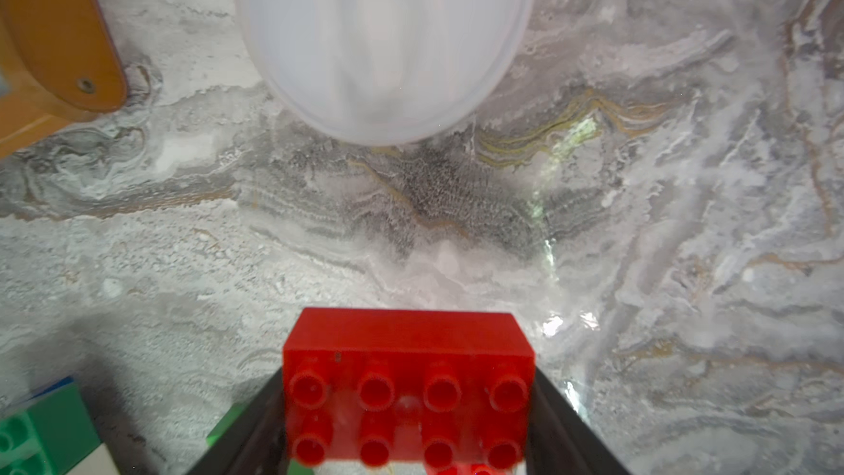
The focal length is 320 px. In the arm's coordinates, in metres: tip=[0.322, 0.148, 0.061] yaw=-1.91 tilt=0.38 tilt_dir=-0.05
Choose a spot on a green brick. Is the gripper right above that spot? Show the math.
Green brick: at (50, 419)
Spot straight below the gripper: (405, 383)
Offset right in the image: about -0.162 m
Offset up in the image: about -0.046 m
Image right, in the arm's axes = (cos(yaw), sin(yaw)) = (cos(-1.91), sin(-1.91)) = (-0.333, -0.943)
Image up, in the arm's axes = (-sin(yaw), cos(yaw)) = (0.943, -0.333)
Move = offset right * image right + offset up * image up = -0.162 * (-0.333, -0.943) + (-0.046) * (0.943, -0.333) = (0.011, 0.168) m
Goal = tip + move = (0.322, 0.148) + (0.011, 0.168) = (0.333, 0.316) m
Length of the move = sqrt(0.011^2 + 0.168^2) = 0.168 m
Lined up (within 0.02 m)? 0.168 >= 0.02, so no
